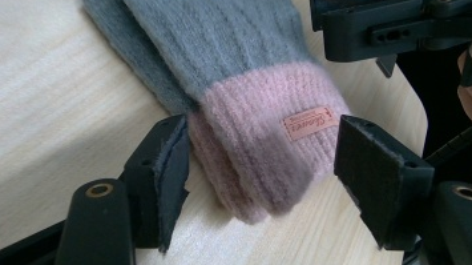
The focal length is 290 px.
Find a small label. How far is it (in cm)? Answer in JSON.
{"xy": [309, 123], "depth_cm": 13.3}
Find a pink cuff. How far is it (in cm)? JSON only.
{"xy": [269, 139], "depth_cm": 12.1}
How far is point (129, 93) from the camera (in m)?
0.120
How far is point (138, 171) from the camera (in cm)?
6.6
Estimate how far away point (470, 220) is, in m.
0.056
